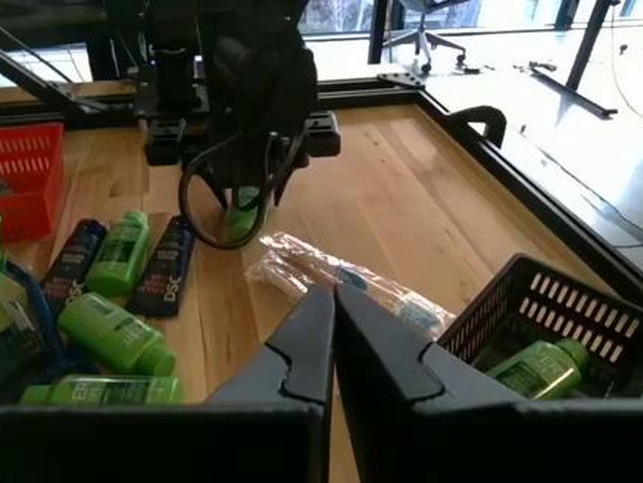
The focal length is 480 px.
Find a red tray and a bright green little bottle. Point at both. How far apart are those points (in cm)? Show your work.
Red tray: at (21, 150), depth ≈ 54.2 cm
Bright green little bottle: at (112, 279), depth ≈ 39.4 cm
Gap across the image ≈ 20.6 cm
Depth gap = 54.2 - 39.4 = 14.8 cm
Straight-line distance = √(gap across the image² + depth gap²) = √(20.6² + 14.8²) = 25.4 cm
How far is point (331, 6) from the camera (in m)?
3.45
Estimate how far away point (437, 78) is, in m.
3.26
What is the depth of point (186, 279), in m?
0.42
